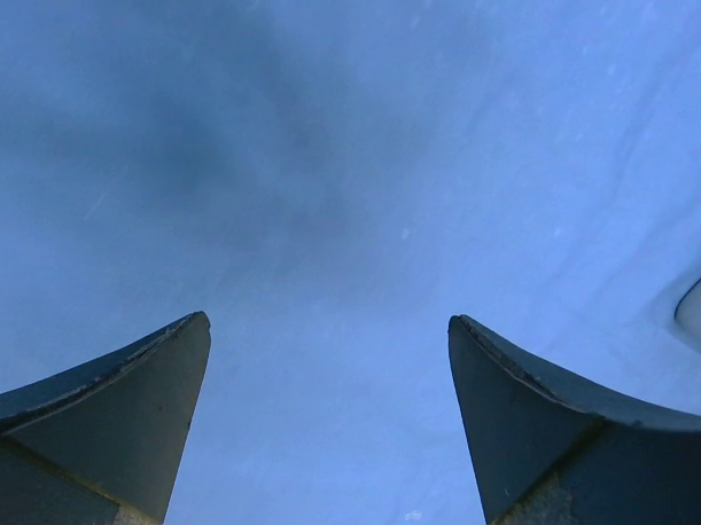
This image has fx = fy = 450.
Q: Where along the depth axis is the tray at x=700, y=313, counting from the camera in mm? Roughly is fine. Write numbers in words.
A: three hundred seventeen millimetres
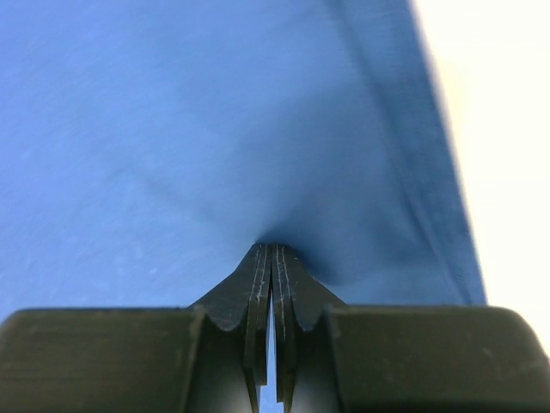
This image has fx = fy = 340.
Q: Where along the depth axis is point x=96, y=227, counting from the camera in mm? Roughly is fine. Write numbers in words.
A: one hundred forty-seven millimetres
